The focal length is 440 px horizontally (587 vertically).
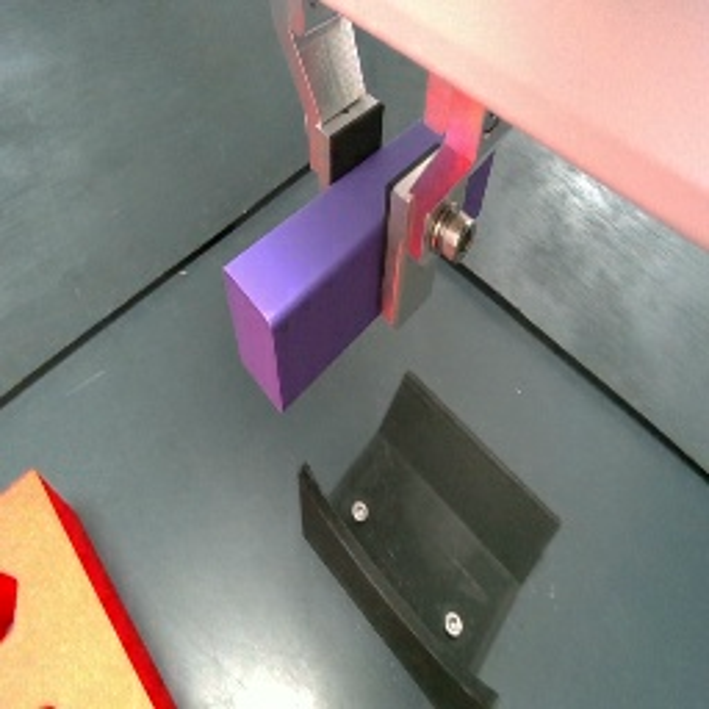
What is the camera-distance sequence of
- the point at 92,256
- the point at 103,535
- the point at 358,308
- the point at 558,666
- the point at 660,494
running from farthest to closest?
the point at 92,256 → the point at 660,494 → the point at 103,535 → the point at 558,666 → the point at 358,308

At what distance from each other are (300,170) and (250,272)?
0.360 m

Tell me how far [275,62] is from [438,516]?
345 millimetres

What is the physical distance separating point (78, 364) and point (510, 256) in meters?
0.358

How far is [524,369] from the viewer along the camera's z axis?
0.353 metres

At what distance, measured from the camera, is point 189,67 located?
0.370 m

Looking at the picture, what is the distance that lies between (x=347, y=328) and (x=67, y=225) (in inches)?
11.64

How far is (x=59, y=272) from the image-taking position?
327 mm

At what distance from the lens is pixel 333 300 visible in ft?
0.400

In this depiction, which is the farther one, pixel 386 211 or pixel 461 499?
pixel 461 499

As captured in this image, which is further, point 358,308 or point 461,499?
point 461,499

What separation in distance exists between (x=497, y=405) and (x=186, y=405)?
0.237 meters

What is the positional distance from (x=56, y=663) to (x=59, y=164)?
26.0 centimetres

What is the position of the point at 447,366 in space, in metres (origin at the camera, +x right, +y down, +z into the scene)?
(0.082, 0.006, 0.351)

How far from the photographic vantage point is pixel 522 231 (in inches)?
14.42

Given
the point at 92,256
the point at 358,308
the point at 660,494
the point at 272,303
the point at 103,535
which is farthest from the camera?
the point at 92,256

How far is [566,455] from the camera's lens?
0.321 meters

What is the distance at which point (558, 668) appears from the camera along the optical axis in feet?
0.845

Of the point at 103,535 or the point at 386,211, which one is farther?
the point at 103,535

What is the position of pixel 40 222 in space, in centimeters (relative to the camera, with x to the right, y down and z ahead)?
(-22.7, -7.5, 31.8)

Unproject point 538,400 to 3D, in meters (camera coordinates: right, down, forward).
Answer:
(0.152, 0.025, 0.342)

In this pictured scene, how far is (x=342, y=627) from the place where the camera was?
0.863ft

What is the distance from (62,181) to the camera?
324 millimetres
